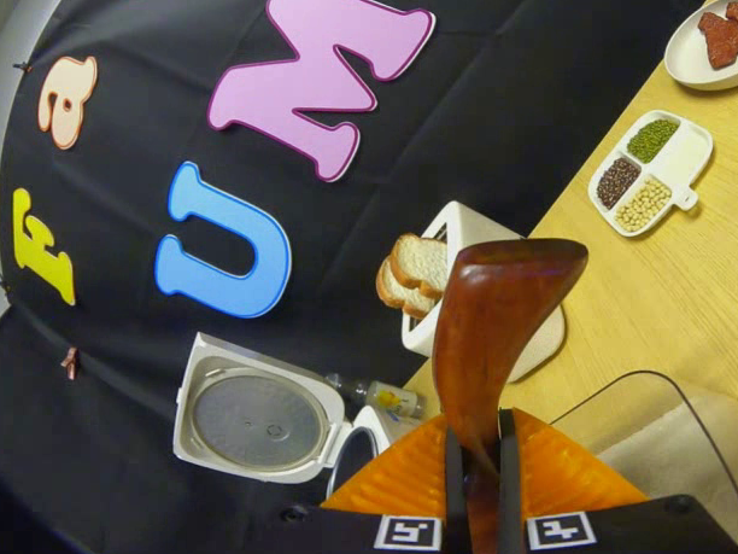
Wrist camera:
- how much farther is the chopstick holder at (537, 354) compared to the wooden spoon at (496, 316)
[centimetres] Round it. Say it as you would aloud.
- Thirty-two centimetres
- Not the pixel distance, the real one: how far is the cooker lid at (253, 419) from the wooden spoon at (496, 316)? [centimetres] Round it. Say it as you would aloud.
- Forty-nine centimetres
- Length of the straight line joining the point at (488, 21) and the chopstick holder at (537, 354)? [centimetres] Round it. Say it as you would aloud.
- Fifty-seven centimetres
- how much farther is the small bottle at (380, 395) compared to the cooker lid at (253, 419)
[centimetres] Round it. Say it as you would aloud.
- Twenty centimetres
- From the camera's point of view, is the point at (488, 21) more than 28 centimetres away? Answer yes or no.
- Yes
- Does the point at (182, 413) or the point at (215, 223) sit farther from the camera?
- The point at (215, 223)
